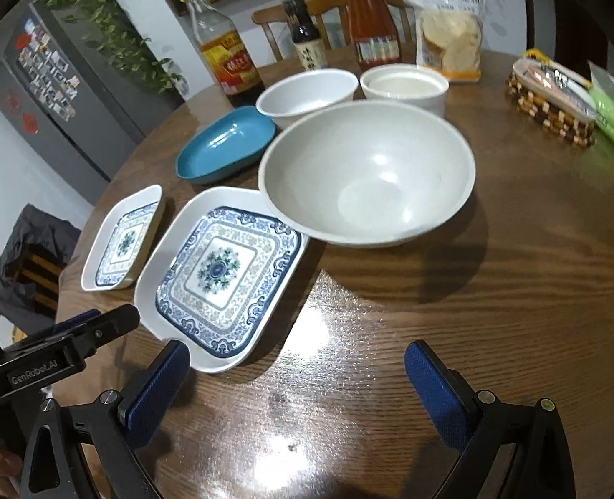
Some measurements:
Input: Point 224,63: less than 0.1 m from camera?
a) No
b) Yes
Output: a) No
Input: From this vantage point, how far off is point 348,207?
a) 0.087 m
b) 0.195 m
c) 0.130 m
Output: b) 0.195 m
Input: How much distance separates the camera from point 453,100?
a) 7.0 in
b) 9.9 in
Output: b) 9.9 in
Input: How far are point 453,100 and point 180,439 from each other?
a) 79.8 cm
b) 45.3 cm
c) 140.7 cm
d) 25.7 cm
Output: b) 45.3 cm
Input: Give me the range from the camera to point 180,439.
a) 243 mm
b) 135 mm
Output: b) 135 mm
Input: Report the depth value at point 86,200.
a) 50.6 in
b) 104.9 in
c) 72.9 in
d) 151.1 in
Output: a) 50.6 in
